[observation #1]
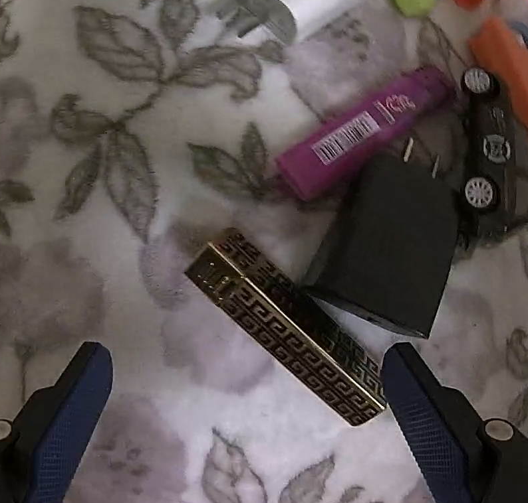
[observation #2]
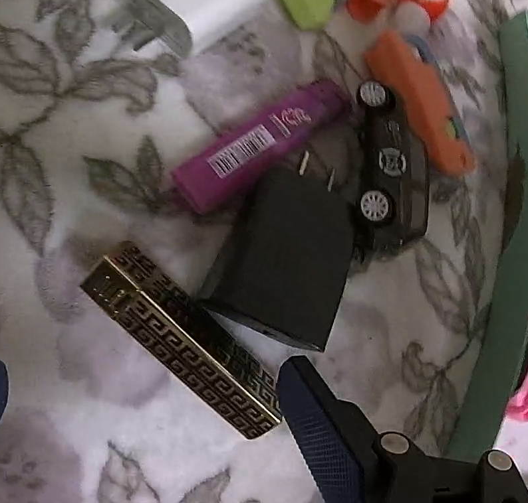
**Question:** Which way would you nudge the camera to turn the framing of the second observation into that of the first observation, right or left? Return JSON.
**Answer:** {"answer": "left"}

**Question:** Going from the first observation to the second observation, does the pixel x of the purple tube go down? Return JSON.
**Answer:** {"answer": "yes"}

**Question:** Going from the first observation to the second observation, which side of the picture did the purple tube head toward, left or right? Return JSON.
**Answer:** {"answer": "left"}

